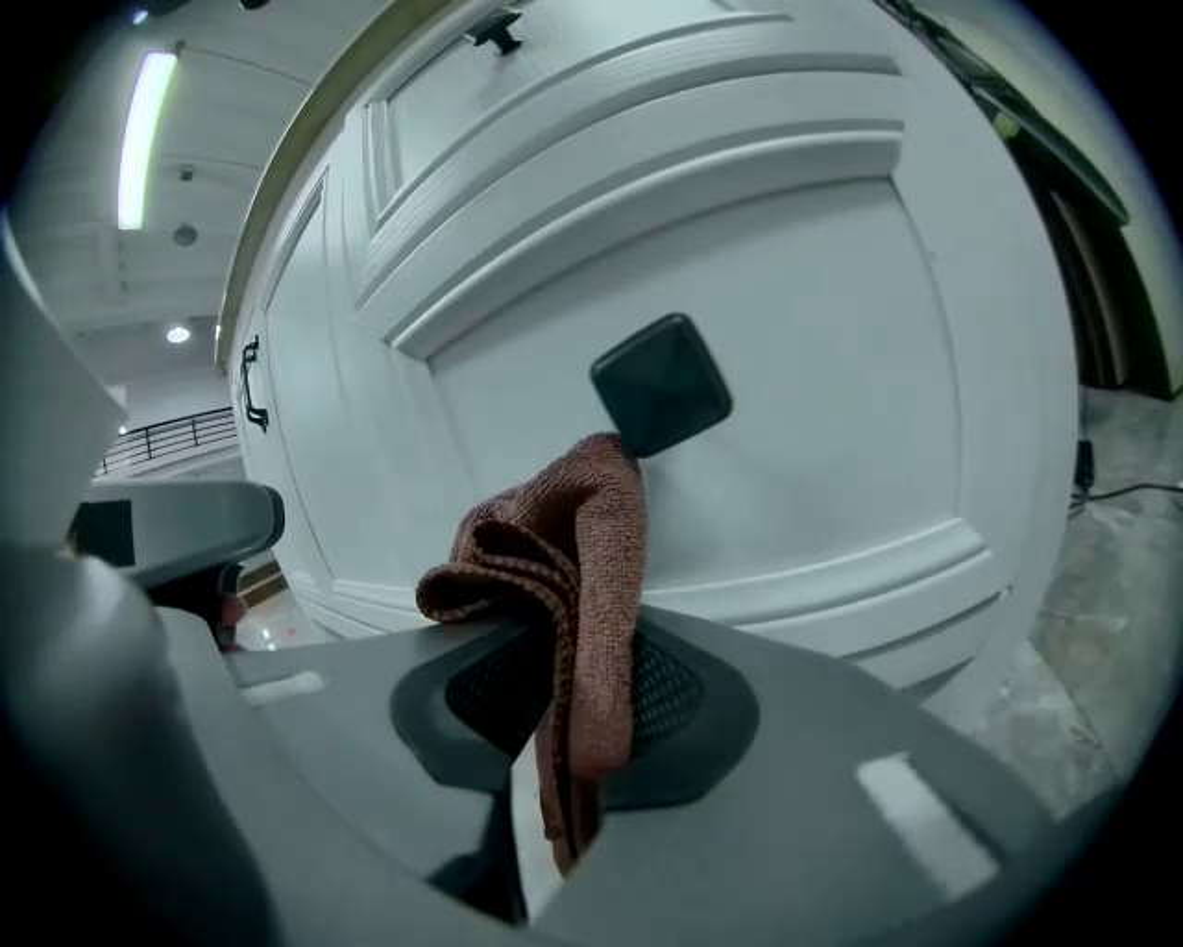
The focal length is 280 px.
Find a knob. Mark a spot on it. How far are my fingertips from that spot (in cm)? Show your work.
Where the fingertips would meet: pixel (573, 592), depth ≈ 10.7 cm
Knob: pixel (660, 381), depth ≈ 6.6 cm
Forward = object depth - fingertip depth = 6.6 - 10.7 = -4.1 cm
Right of the fingertips ≈ 2.4 cm
Down from the fingertips ≈ -7.3 cm
Distance = √(forward² + right² + down²) = √((-4.1)² + 2.4² + (-7.3)²) = 8.7 cm
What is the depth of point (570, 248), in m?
0.076
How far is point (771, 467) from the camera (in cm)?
7.7
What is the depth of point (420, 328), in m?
0.100
